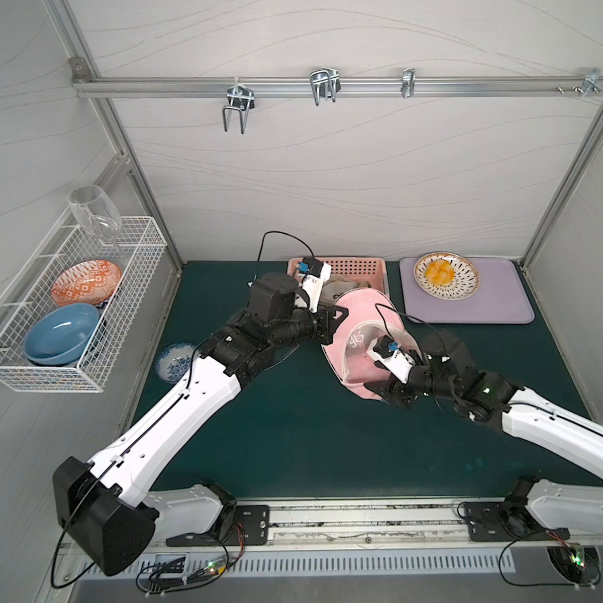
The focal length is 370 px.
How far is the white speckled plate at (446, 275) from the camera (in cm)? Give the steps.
Opposite edges: (414, 275), (478, 275)
True size ≈ 20.1 cm
Size in pixels = 478 - 414 = 64 px
Depth = focal length × true size / size in pixels = 370 × 20.1 / 64 = 116.2 cm
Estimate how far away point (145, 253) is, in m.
0.74
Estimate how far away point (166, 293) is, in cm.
120.2
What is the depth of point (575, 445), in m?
0.48
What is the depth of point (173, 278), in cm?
124.6
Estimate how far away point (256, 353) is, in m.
0.52
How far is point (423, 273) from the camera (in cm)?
118.0
